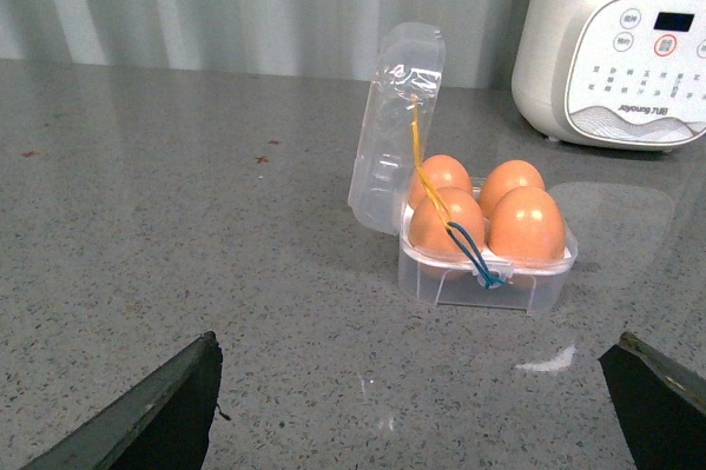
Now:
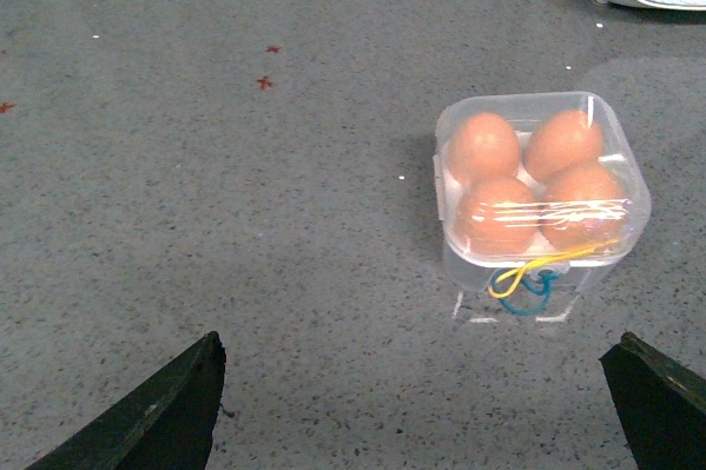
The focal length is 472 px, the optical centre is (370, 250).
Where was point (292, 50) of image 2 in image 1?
[291, 144]
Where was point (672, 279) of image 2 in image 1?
[621, 314]
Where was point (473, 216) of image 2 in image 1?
[425, 223]
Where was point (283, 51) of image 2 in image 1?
[282, 144]
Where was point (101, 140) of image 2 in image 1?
[106, 180]
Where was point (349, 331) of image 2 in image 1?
[297, 324]
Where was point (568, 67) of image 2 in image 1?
hidden
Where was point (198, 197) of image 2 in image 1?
[180, 221]
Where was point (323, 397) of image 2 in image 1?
[258, 374]
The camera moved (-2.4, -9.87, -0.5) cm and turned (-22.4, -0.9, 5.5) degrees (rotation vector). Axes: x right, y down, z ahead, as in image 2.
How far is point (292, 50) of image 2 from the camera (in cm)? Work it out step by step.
In image 1: (291, 144)
Lens distortion: small
Corrected for the turn = (291, 144) rotated by (22.4, 0.9, -5.5) degrees = (263, -70)
Parallax in y = -70 - 50 = -120 px
Pixels from centre = -70 - 250 = -320 px
Depth = (focal length * move down - pixels from centre * move ahead) / parallax = (472 * (-9.87) - (-320) * (-0.5)) / (-120) = (-4658.64 - 160) / (-120) = -4818.64 / (-120) = 40.2 cm
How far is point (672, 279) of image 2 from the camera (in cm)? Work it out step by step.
In image 1: (621, 314)
Lens distortion: small
Corrected for the turn = (621, 314) rotated by (22.4, 0.9, -5.5) degrees = (636, 100)
Parallax in y = 100 - 279 = -179 px
Pixels from centre = 100 - 250 = -150 px
Depth = (focal length * move down - pixels from centre * move ahead) / parallax = (472 * (-9.87) - (-150) * (-0.5)) / (-179) = (-4658.64 - 75) / (-179) = -4733.64 / (-179) = 26.4 cm
